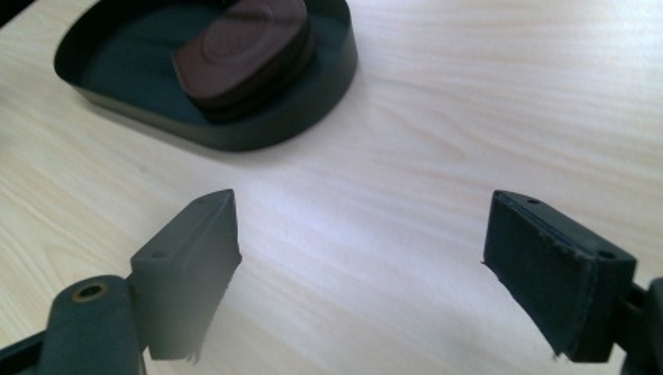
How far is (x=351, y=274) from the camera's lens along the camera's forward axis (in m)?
0.176

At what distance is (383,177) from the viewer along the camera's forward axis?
200 mm

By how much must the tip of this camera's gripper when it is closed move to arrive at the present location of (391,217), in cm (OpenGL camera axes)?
(2.4, -1.0, -7.4)

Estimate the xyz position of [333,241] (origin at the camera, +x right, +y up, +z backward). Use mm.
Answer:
(2, -30, -187)

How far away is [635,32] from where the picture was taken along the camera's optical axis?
0.206 m

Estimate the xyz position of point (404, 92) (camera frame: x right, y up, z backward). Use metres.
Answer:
(0.049, 0.063, -0.227)

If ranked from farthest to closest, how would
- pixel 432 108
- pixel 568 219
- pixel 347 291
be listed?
1. pixel 432 108
2. pixel 347 291
3. pixel 568 219

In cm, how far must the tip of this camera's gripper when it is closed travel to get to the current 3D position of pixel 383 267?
7.2

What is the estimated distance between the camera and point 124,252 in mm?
217

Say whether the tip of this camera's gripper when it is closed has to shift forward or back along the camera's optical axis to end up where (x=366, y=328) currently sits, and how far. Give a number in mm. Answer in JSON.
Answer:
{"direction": "forward", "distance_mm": 49}

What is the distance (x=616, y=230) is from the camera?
15.7 centimetres

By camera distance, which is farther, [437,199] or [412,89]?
[412,89]

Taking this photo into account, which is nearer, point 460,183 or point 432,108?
point 460,183

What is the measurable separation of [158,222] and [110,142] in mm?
103

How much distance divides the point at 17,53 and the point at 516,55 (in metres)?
0.521

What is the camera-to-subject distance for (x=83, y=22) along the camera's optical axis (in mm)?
336

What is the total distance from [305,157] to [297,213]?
0.040m

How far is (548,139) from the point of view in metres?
0.186

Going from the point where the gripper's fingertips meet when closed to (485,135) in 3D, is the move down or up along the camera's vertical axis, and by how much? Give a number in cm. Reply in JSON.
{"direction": "up", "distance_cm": 3.7}

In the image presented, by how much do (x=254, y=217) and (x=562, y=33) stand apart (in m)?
0.230

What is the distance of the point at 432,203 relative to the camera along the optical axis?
0.605 ft

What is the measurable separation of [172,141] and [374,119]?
0.500 feet

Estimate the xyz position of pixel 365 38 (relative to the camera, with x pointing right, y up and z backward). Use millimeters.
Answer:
(26, 115, -262)

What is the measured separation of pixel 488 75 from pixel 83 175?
30.3 centimetres

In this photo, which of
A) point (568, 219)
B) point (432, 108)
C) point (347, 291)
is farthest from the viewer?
point (432, 108)

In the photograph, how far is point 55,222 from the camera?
0.245 m
